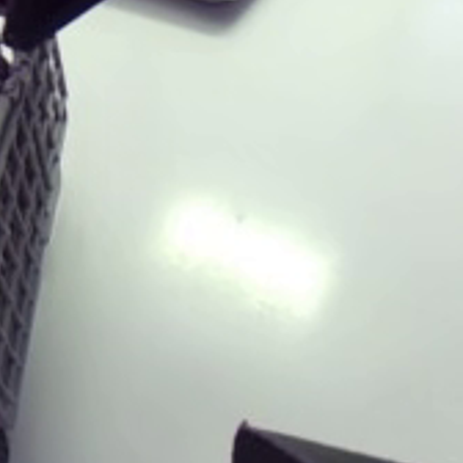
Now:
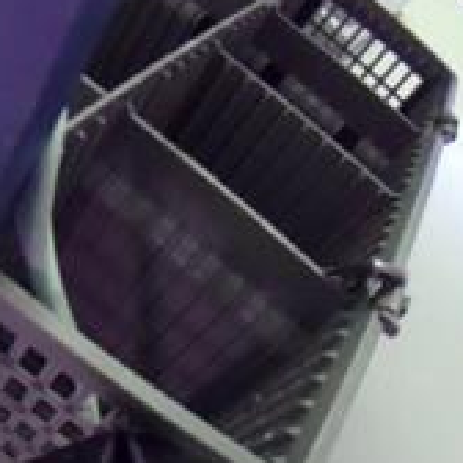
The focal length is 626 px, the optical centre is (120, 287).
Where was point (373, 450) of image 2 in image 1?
hidden
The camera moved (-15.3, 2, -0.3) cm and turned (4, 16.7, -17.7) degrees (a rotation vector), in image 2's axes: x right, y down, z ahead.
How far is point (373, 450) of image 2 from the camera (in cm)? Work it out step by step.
In image 1: hidden, so can't triangulate
Depth by eye ≈ 26.3 cm
